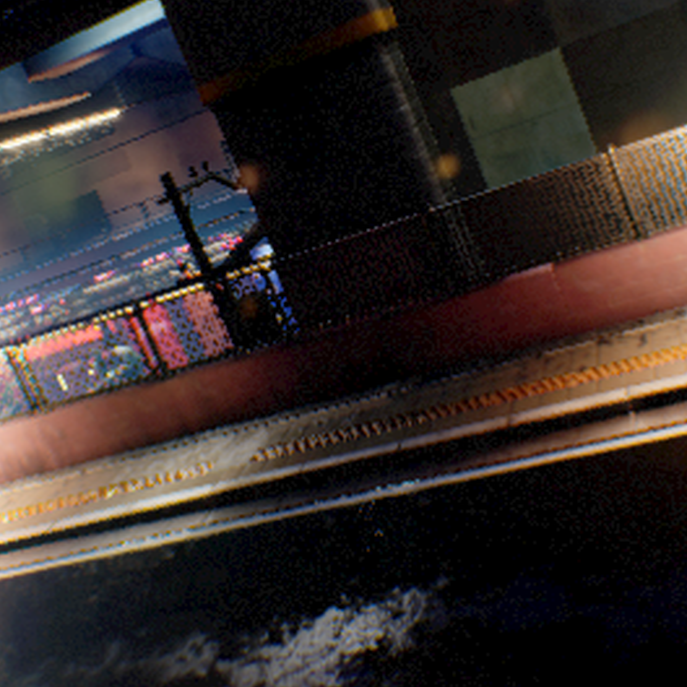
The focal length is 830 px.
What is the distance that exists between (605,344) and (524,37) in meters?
12.2

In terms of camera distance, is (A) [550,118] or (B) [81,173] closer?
(A) [550,118]

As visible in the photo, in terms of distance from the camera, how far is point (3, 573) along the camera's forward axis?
12516 millimetres

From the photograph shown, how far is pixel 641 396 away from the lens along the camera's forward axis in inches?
366

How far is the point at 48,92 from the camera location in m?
25.3

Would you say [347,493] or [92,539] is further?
[92,539]

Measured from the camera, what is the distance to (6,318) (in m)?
30.5

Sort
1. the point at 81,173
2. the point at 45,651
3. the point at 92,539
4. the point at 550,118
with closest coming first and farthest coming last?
the point at 45,651
the point at 92,539
the point at 550,118
the point at 81,173

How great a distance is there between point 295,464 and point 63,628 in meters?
3.16

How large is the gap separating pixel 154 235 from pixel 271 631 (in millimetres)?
33043

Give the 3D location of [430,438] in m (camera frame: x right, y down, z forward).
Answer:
(1.05, 1.03, 10.37)

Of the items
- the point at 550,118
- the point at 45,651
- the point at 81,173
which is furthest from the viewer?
the point at 81,173

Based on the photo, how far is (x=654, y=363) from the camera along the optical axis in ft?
32.0

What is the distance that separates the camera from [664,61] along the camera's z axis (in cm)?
1935

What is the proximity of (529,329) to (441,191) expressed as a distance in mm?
2912

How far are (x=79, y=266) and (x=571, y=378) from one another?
1394 inches

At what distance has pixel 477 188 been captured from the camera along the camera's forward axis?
2208 cm

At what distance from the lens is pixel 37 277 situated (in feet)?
140

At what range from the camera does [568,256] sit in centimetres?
1078

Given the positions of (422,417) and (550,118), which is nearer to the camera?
(422,417)

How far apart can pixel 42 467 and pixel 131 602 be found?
5.54m

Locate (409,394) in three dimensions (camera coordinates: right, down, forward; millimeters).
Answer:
(921, 587, 11831)

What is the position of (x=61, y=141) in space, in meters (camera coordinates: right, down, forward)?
(-22.20, -16.12, 64.05)
